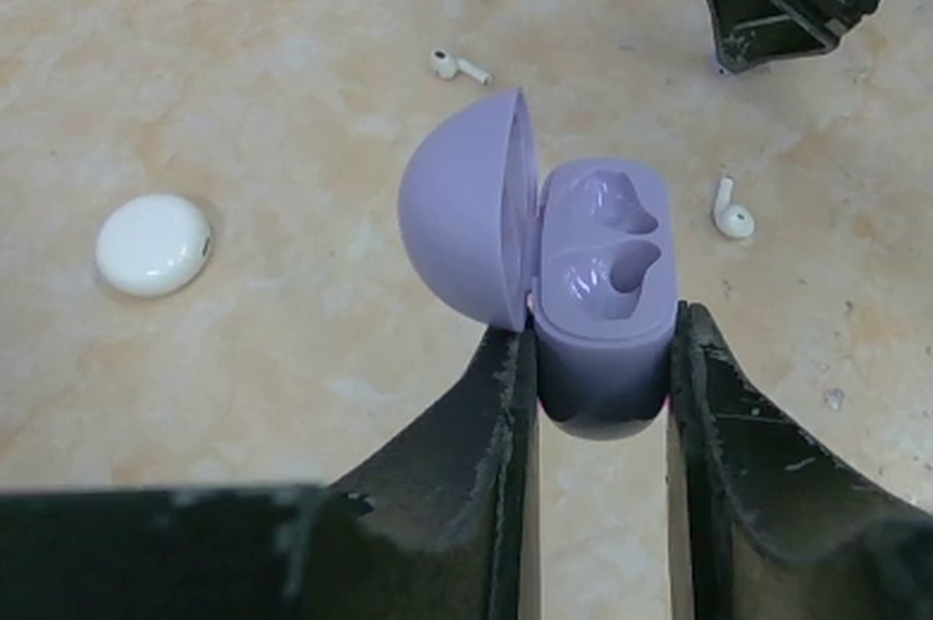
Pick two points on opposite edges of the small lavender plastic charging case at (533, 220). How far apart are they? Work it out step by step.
Physical size ≈ 4.5 cm
Endpoints: (444, 124), (667, 363)
Size in pixels = sqrt((667 - 444)^2 + (363 - 124)^2) = 327 px
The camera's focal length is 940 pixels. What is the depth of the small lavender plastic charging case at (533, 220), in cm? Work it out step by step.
Depth = focal length * physical size / size in pixels = 940 * 4.5 / 327 = 12.9 cm
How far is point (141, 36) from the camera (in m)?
0.50
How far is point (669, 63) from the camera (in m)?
0.48
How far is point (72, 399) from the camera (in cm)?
39.8
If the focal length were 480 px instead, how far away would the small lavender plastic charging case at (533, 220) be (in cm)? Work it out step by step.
Depth = focal length * physical size / size in pixels = 480 * 4.5 / 327 = 6.6 cm
